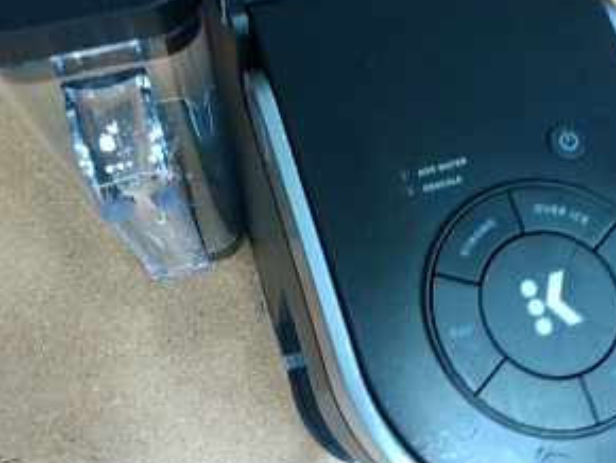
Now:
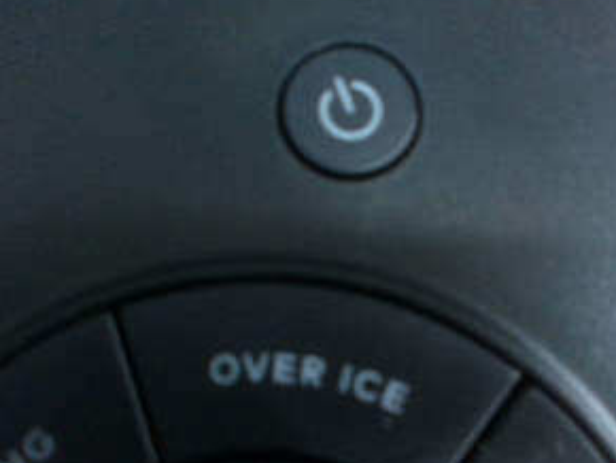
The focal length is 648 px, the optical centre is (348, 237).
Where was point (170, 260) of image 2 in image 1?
[519, 179]
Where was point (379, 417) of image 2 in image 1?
[581, 224]
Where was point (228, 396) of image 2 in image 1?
[539, 216]
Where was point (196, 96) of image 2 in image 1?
[523, 134]
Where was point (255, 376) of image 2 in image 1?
[546, 211]
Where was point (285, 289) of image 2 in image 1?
[553, 189]
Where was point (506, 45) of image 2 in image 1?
[613, 125]
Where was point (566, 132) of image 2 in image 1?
out of view
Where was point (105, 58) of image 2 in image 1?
[496, 122]
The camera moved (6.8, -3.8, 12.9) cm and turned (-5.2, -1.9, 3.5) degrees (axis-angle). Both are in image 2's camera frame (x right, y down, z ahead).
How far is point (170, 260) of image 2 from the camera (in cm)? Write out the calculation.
Same point in image 1: (519, 179)
Lens distortion: small
With the camera's turn undone = (519, 179) rotated by (5.2, 1.9, -3.5) degrees = (539, 107)
Disparity in x = 539 - 170 = 369 px
Pixels from centre = 539 - 348 = 191 px
Depth = (focal length * move right - pixels from centre * move ahead) / disparity = (648 * 6.8 - 191 * 12.9) / 369 = (4406.4 - 2463.9) / 369 = 1942.5 / 369 = 5.3 cm
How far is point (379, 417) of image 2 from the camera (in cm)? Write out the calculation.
Same point in image 1: (581, 224)
Lens distortion: small
With the camera's turn undone = (581, 224) rotated by (5.2, 1.9, -3.5) degrees = (604, 149)
Disparity in y = 149 - 417 = -268 px
Pixels from centre = 149 - 237 = -88 px
Depth = (focal length * move down - pixels from centre * move ahead) / disparity = (648 * (-3.8) - (-88) * 12.9) / (-268) = (-2462.4 - (-1135.2)) / (-268) = -1327.2 / (-268) = 5.0 cm
